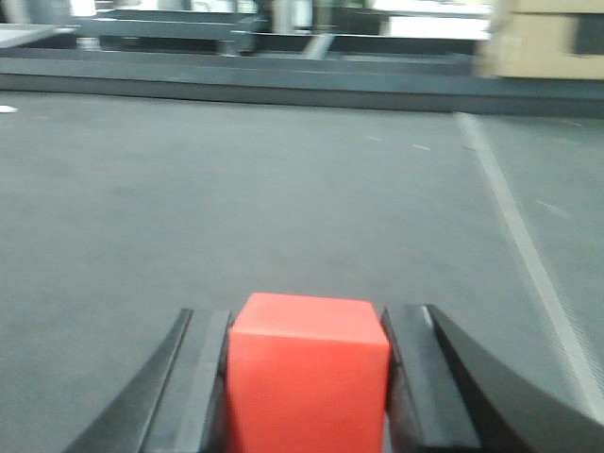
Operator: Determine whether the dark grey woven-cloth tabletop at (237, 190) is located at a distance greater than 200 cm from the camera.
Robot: no
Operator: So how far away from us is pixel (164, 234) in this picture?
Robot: 61.2 cm
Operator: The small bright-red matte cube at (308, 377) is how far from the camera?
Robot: 9.3 cm
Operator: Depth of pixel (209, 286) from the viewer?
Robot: 52.2 cm
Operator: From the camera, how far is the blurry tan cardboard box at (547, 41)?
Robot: 90.1 cm
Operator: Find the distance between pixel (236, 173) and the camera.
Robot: 77.1 cm
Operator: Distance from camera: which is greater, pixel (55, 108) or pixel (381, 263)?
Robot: pixel (55, 108)
